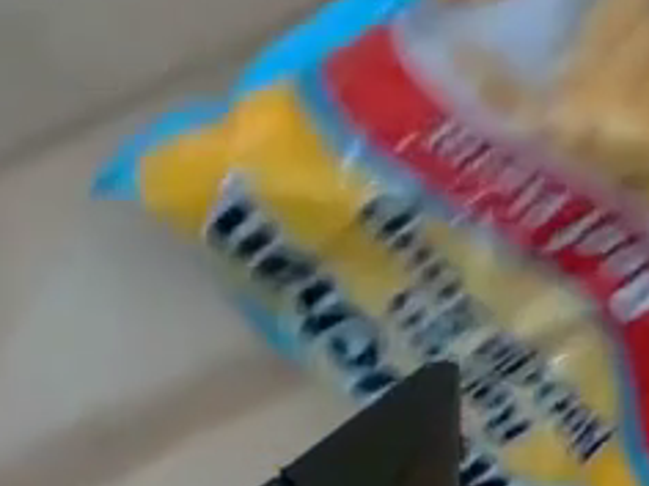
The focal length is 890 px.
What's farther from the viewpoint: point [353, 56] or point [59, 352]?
Point [59, 352]
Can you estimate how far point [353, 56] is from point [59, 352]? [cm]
10.2 cm
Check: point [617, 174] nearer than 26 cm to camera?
Yes
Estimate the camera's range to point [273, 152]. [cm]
14.7 cm
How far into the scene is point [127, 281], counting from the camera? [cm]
19.8 cm
